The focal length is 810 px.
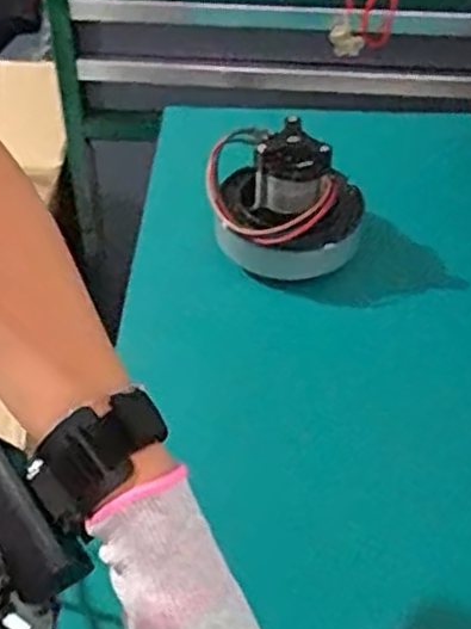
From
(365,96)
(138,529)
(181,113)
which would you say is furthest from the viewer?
(365,96)

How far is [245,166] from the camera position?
0.673m

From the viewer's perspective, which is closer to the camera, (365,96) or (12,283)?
(12,283)

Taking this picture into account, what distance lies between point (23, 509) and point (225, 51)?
0.726 meters

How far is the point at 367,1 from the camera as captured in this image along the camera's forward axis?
858mm

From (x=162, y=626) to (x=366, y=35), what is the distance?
738 millimetres

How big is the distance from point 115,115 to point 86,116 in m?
0.037

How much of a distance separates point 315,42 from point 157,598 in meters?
0.744

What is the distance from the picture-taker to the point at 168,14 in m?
0.933

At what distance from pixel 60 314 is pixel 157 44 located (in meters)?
0.691

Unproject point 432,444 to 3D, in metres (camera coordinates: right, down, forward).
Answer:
(0.183, 0.120, 0.763)

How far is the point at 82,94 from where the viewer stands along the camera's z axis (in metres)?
0.996

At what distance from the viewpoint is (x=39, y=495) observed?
362mm

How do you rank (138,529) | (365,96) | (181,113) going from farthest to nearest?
(365,96)
(181,113)
(138,529)

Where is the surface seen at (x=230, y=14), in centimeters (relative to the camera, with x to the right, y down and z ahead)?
(-0.6, -34.7, 92.0)

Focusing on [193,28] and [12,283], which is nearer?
[12,283]

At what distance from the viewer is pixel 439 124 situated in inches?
33.93

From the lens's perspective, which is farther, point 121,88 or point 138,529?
point 121,88

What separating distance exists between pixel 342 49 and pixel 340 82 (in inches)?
1.79

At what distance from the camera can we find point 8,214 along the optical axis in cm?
34.6

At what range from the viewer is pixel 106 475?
1.099ft

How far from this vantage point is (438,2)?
88.3cm

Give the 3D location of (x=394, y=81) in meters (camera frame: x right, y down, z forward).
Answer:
(0.188, -0.276, 0.945)
